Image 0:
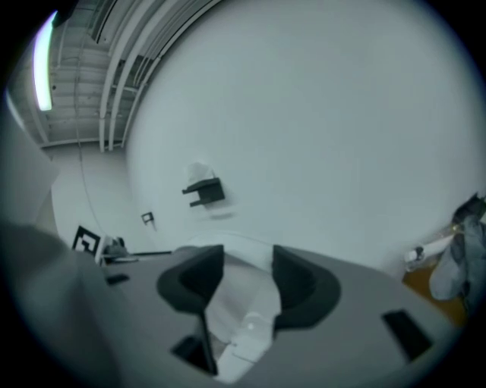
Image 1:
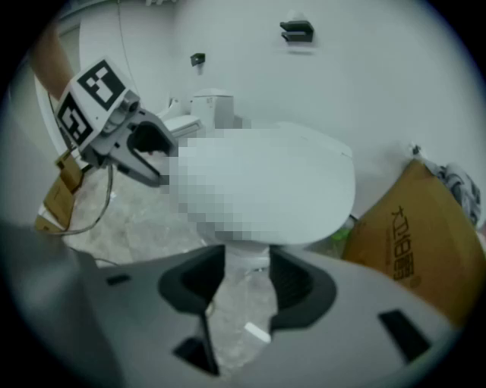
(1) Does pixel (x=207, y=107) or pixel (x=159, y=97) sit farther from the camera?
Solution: pixel (x=159, y=97)
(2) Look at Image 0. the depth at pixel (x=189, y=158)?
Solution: 57.4 cm
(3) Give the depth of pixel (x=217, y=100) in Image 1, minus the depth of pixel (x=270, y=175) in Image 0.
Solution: 27.8 cm
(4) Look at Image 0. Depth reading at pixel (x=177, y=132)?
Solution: 60.2 cm
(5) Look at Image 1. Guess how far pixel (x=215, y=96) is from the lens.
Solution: 64.1 cm
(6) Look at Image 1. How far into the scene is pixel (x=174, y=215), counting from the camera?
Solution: 69.9 cm
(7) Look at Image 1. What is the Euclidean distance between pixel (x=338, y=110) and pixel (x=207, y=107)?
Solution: 86.3 cm
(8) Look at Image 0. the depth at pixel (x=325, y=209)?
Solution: 31.2 cm
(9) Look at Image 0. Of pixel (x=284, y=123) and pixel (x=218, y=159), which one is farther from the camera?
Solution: pixel (x=218, y=159)
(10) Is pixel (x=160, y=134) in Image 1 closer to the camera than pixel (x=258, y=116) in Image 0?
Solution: yep
